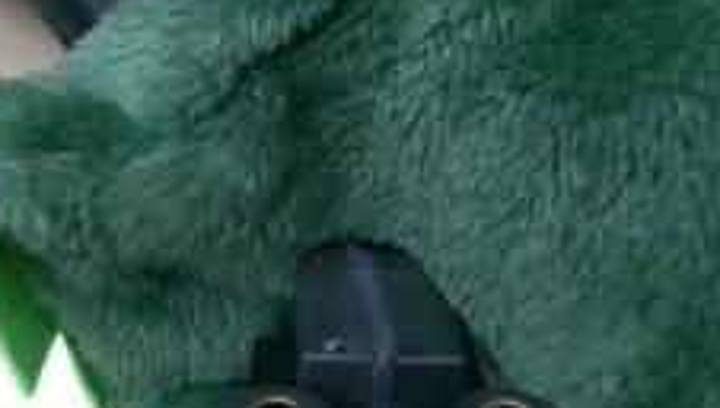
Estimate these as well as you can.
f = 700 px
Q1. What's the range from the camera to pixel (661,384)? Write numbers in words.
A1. one hundred one millimetres

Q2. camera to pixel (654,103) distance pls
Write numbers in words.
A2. one hundred three millimetres

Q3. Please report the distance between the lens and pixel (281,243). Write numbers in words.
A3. one hundred millimetres

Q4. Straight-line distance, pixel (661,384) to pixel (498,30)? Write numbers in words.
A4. fifty-five millimetres

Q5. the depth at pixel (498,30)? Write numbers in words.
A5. one hundred five millimetres

